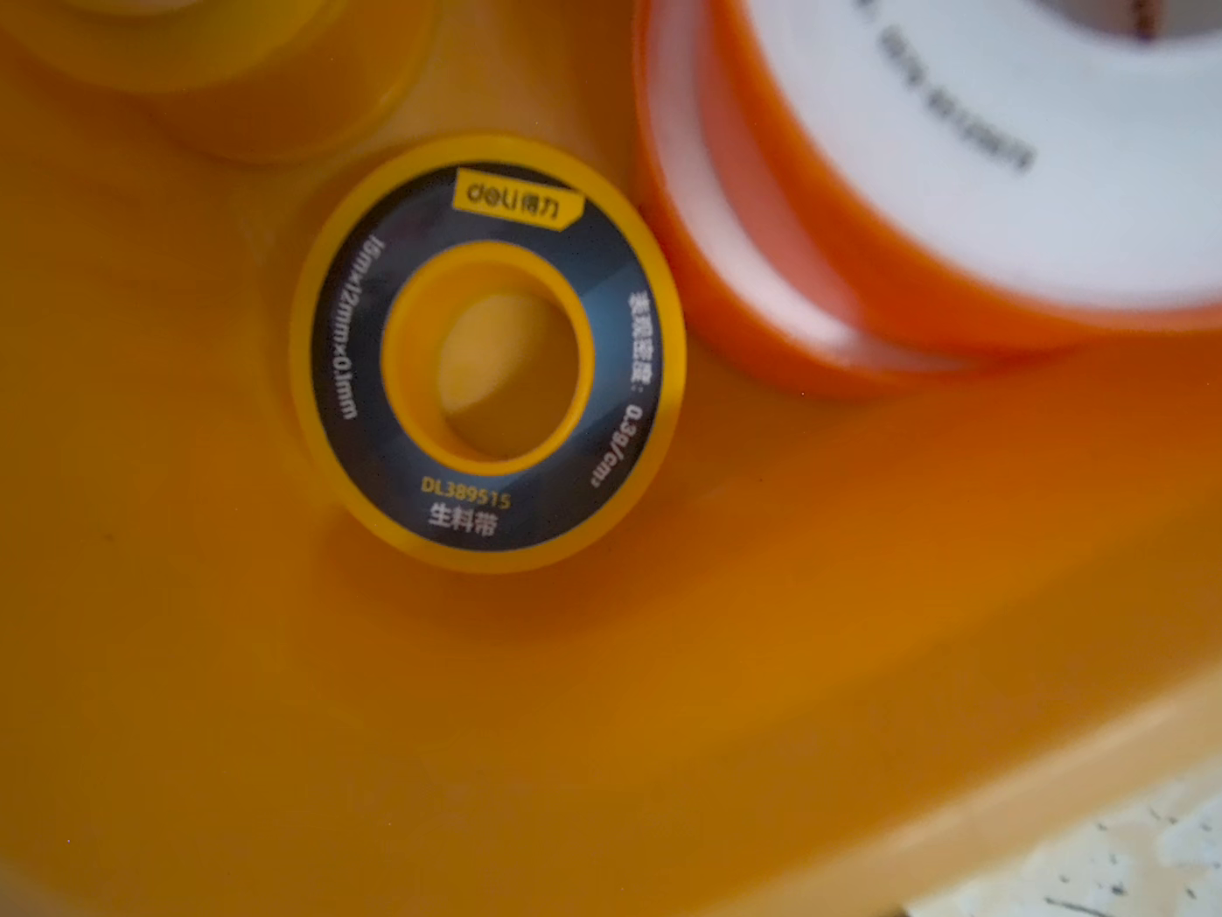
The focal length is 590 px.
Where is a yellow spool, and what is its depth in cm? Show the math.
Location: (485, 220)
Edges: (290, 353), (684, 353)
Apparent size = 684 − 290 = 394 px
Real size ≈ 5.3 cm
Depth = focal length × real size ÷ apparent size = 590 × 5.3 ÷ 394 = 7.9 cm
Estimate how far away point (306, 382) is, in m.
0.079
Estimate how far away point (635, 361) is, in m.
0.078
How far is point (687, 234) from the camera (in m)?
0.067
